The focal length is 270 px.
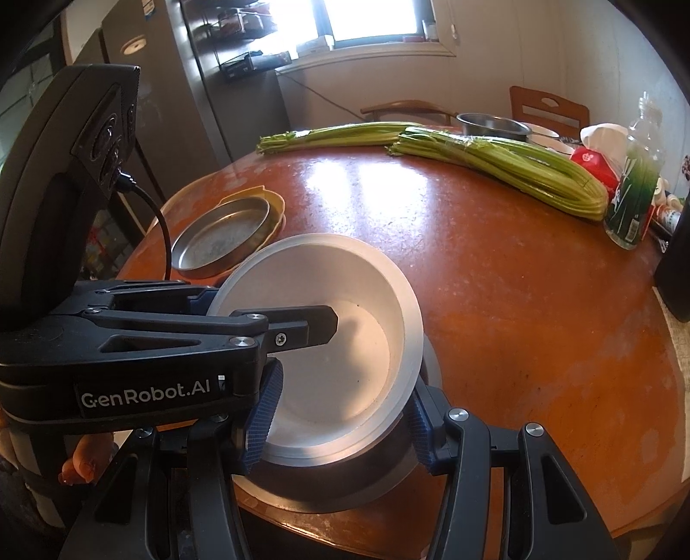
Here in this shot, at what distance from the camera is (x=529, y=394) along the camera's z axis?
5.83 inches

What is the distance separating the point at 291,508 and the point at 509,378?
0.551ft

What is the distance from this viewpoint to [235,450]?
2.56 inches

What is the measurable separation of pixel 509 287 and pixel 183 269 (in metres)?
0.324

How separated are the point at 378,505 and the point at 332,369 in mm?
96

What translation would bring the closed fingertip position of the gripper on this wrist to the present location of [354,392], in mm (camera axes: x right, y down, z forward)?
(6, 15, 4)

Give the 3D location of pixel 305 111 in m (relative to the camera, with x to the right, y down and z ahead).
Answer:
(-0.193, -1.007, 1.203)

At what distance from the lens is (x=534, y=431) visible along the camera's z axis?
6.0 centimetres

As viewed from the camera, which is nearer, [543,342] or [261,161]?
[543,342]

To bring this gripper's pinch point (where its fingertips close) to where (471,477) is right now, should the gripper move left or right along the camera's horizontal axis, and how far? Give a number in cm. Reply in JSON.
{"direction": "right", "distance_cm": 3.2}

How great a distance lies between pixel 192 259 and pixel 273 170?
0.313 metres

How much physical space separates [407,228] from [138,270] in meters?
0.433

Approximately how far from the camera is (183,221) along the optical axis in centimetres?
44.1

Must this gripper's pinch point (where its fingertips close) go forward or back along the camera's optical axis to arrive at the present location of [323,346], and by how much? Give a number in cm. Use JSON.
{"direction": "forward", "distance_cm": 2.2}

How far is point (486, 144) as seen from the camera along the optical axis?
322mm

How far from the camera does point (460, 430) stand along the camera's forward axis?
68 mm

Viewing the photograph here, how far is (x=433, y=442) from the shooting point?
69mm

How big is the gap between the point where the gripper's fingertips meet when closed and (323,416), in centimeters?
3.0

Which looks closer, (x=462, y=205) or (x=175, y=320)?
(x=175, y=320)

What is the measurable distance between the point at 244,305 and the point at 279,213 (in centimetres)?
17.0

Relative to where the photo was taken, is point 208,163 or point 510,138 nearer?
point 510,138

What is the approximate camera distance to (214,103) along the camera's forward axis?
0.735m

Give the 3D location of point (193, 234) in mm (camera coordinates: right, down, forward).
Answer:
(-200, -82, 317)

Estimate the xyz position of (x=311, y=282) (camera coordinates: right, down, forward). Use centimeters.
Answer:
(-1.6, -0.7, 14.7)

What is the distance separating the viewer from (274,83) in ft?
3.369

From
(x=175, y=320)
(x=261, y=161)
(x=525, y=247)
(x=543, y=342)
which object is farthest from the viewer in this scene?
(x=261, y=161)

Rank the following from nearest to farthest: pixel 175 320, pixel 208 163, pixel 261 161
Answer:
pixel 175 320, pixel 261 161, pixel 208 163
